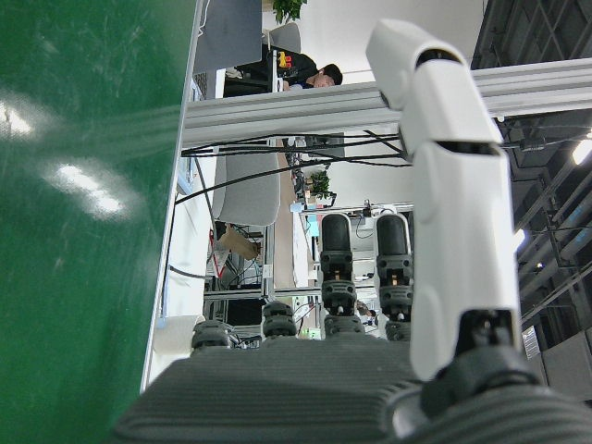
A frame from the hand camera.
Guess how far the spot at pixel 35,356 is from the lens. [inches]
7.4

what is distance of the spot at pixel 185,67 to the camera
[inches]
16.5

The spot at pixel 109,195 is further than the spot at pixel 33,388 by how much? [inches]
2.8

